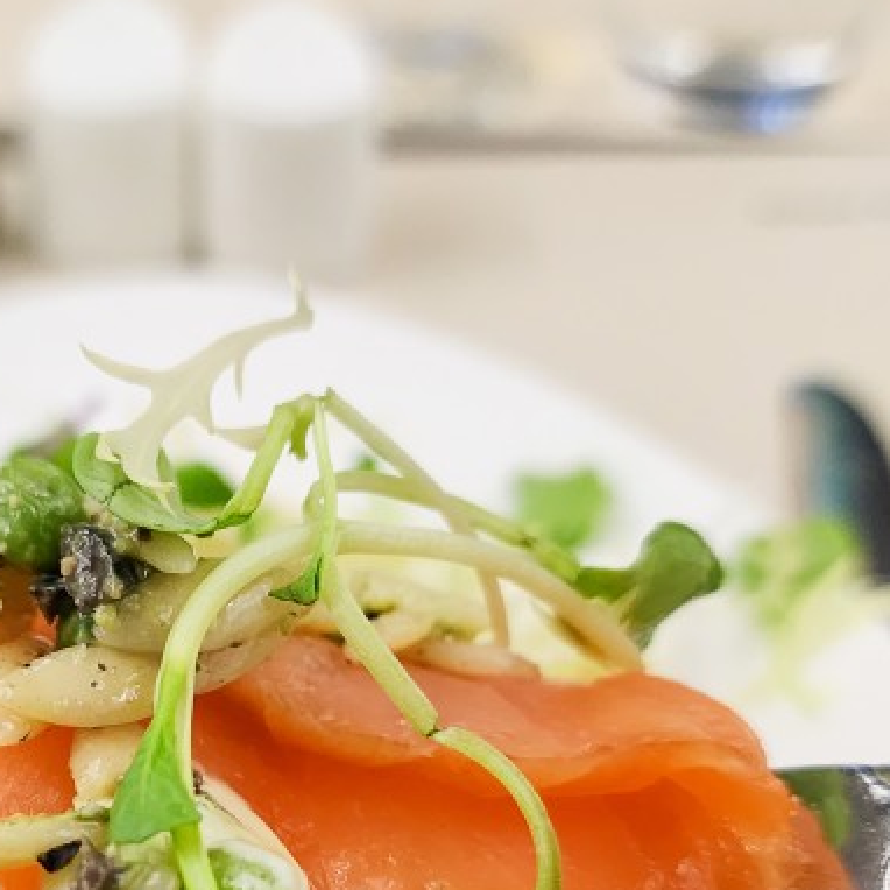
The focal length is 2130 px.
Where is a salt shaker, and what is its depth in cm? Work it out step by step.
Position in the image: (290, 140)
Endpoints: (290, 1), (290, 266)
Size in the image = 266 - 1 = 265 px
Actual size ~ 4.8 cm
Depth = focal length * actual size / size in the image = 2130 * 4.8 / 265 = 38.6 cm
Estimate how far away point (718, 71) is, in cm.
46.3
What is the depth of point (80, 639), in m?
0.19
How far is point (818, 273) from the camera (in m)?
0.39
